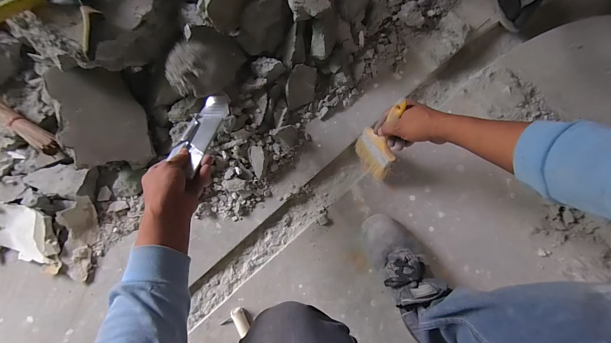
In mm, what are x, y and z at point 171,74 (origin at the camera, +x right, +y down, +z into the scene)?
(-237, -173, 460)

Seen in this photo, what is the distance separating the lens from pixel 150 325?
27.1 cm

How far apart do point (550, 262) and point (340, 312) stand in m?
0.485

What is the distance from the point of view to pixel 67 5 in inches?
18.48

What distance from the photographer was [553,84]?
1.970ft

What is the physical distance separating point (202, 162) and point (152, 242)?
5.86 inches

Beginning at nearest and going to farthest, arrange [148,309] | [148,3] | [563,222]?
1. [148,309]
2. [148,3]
3. [563,222]

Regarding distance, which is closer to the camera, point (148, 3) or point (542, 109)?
point (148, 3)

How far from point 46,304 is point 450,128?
943 millimetres

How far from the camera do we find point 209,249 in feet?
2.055

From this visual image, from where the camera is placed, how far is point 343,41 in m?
0.640

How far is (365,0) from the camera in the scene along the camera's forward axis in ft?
2.098

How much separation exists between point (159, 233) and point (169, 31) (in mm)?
479

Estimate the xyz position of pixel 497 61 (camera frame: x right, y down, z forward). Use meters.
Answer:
(0.453, -0.259, 0.612)

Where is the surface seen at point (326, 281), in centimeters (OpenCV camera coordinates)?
(4.9, 25.7, 60.4)

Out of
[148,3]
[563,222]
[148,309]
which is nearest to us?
[148,309]

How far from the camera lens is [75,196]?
59.7 centimetres

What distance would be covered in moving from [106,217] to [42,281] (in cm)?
20.9

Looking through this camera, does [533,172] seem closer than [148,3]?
Yes

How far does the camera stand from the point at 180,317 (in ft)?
1.000

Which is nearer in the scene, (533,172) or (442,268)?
(533,172)

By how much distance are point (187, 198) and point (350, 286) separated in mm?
419

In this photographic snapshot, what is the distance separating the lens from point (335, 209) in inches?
24.66
